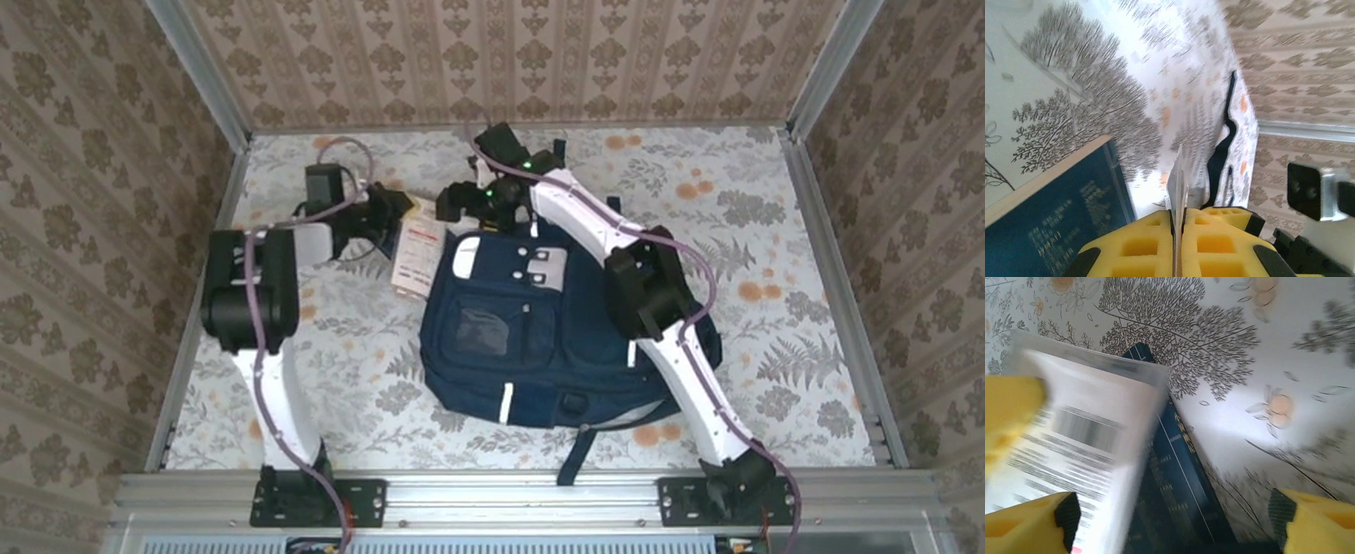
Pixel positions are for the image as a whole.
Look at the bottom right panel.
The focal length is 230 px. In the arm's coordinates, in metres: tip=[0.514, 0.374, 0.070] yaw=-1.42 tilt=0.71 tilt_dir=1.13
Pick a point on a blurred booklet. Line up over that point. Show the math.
Blurred booklet: at (1083, 444)
Going straight down, the gripper lands at: (1220, 470)
Error right in the picture: about -0.044 m
Error up in the picture: about 0.021 m
Picture right, in the arm's axes = (cos(yaw), sin(yaw)) = (cos(-1.42), sin(-1.42)) = (0.150, -0.989)
Picture up, in the arm's axes = (-sin(yaw), cos(yaw)) = (0.989, 0.150)
Move = error right * picture right + error up * picture up = -0.044 * (0.150, -0.989) + 0.021 * (0.989, 0.150) = (0.014, 0.047) m
New position = tip + move = (0.514, 0.374) + (0.014, 0.047) = (0.528, 0.421) m
Distance to move = sqrt(0.014^2 + 0.047^2) = 0.049 m
Lined up before the move (within 0.02 m)? 0.049 >= 0.02, so no
